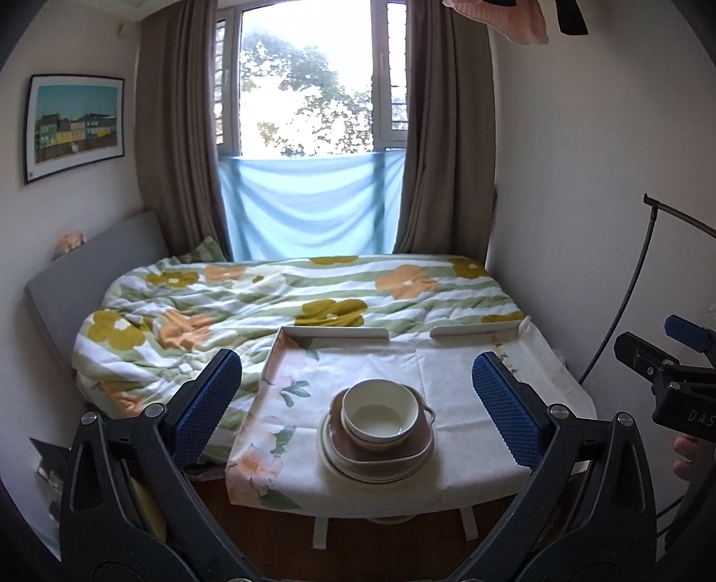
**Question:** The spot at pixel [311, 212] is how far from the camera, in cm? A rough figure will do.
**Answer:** 170 centimetres

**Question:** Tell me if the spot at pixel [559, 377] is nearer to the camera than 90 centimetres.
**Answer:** yes

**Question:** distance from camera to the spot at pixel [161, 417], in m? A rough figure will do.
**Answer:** 0.06 metres

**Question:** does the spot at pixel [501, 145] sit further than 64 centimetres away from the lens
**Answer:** yes

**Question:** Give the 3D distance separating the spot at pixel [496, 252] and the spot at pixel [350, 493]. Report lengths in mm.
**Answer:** 1493 millimetres

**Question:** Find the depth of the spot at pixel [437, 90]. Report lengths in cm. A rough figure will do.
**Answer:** 123 centimetres

